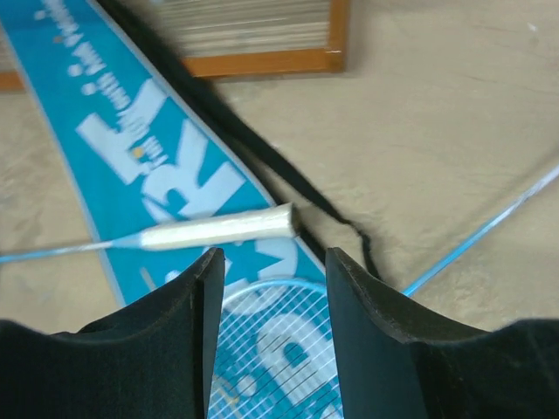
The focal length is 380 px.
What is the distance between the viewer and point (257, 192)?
1.188 ft

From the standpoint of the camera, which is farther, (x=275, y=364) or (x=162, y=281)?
(x=162, y=281)

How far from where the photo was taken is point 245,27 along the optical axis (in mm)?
388

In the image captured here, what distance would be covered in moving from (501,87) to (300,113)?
6.87 inches

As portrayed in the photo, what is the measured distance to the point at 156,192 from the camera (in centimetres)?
39.6

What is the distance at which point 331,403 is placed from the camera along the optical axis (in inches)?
13.20

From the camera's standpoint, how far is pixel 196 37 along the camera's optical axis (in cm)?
40.5

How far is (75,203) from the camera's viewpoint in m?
0.447

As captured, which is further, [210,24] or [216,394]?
[210,24]

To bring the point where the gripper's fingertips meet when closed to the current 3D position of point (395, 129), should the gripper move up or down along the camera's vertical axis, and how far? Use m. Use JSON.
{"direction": "up", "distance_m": 0.089}

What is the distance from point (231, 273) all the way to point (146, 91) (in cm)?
20.3

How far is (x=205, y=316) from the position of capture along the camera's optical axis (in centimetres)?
10.9

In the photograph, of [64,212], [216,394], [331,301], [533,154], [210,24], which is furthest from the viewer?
[64,212]

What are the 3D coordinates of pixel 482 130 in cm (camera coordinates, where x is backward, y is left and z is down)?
(-32.0, -17.1, -6.7)

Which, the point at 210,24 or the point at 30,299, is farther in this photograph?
the point at 30,299

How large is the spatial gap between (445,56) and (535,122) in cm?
9.3

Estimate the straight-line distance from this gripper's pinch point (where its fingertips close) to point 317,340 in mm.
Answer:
218

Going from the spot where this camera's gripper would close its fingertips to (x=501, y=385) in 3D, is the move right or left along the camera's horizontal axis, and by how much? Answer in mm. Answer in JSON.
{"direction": "right", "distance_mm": 25}

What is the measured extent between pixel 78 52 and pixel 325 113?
10.59 inches

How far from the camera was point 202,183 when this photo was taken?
0.380 metres

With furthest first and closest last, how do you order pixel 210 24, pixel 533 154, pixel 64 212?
1. pixel 64 212
2. pixel 210 24
3. pixel 533 154

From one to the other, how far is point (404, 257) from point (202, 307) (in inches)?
10.48

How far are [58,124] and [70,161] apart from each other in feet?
0.142

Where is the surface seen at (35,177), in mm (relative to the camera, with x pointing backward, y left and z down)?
(-469, 305, -40)

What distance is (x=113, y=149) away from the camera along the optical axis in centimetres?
40.2

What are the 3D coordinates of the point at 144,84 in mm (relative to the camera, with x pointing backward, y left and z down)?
(-384, 136, -127)

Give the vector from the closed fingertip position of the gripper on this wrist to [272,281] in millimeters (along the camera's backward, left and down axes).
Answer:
(-202, 4, 49)
